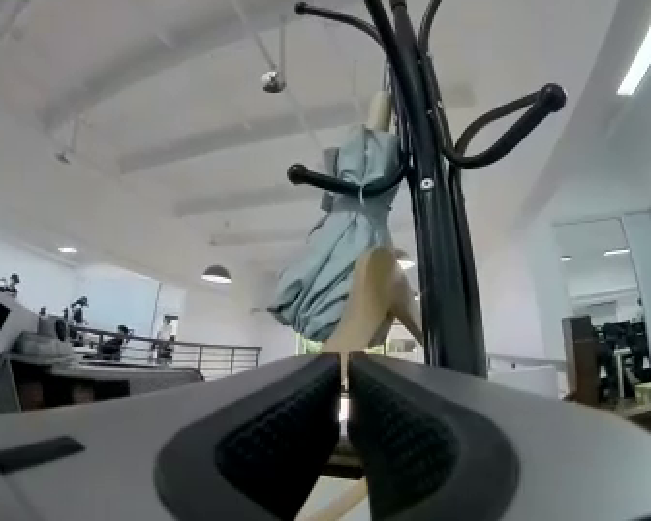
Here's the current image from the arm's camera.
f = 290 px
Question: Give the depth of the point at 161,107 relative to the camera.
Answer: Approx. 301.5 centimetres

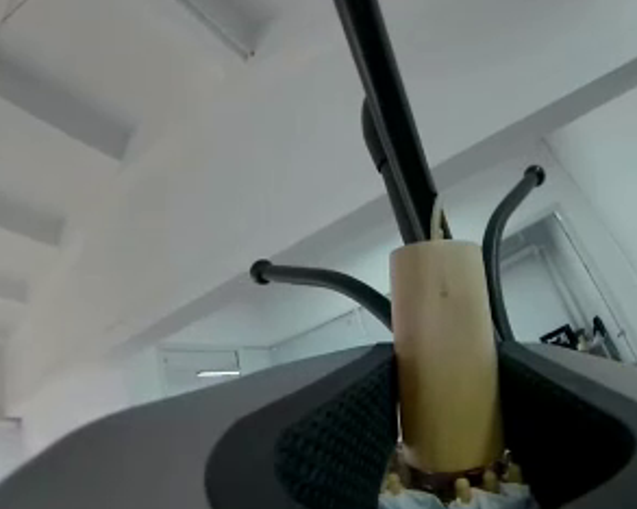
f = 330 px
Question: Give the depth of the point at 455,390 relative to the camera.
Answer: Approx. 8.8 centimetres

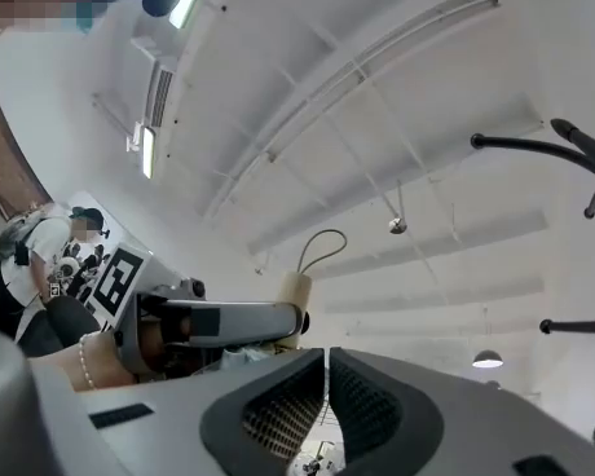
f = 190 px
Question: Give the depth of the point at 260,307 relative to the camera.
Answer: Approx. 13.5 centimetres

